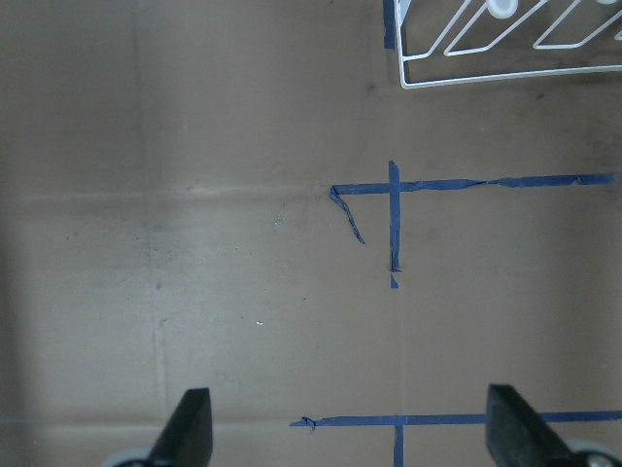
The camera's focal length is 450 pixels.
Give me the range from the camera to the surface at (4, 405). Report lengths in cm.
It's roughly 49cm from the lens.
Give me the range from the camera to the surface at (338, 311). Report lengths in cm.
It's roughly 46cm from the lens.
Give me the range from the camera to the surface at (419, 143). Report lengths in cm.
It's roughly 45cm from the lens.
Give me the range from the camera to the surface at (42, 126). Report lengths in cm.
It's roughly 46cm from the lens.
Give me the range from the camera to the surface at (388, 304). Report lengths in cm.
It's roughly 46cm from the lens.
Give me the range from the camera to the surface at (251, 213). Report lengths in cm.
It's roughly 46cm from the lens.
